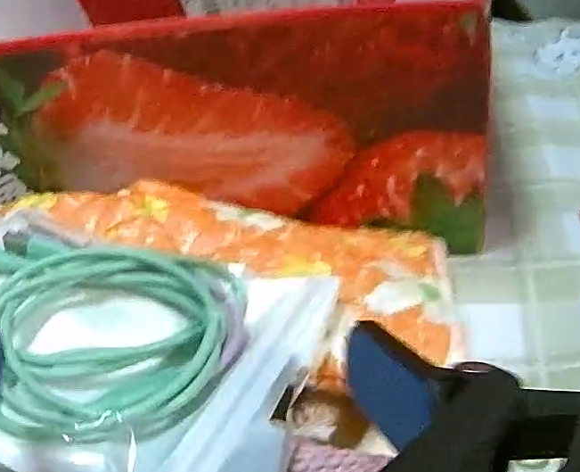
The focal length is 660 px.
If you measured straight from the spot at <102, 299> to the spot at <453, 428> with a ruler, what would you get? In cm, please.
15.6 centimeters

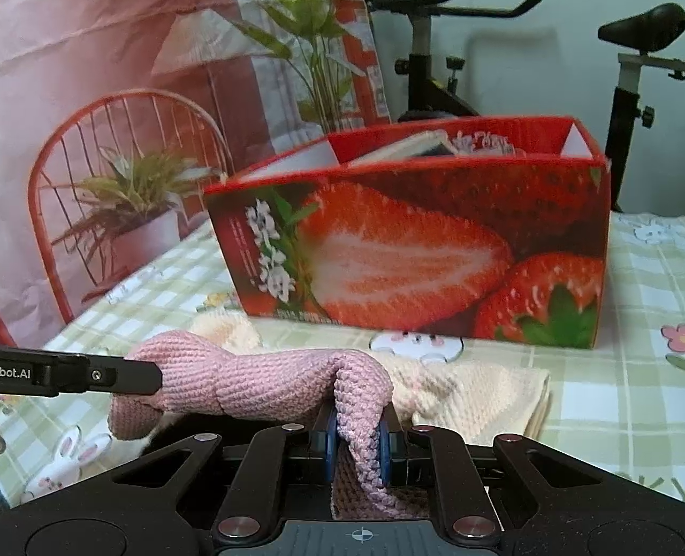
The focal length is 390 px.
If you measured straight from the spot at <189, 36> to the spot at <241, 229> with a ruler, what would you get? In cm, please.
58.9 centimeters

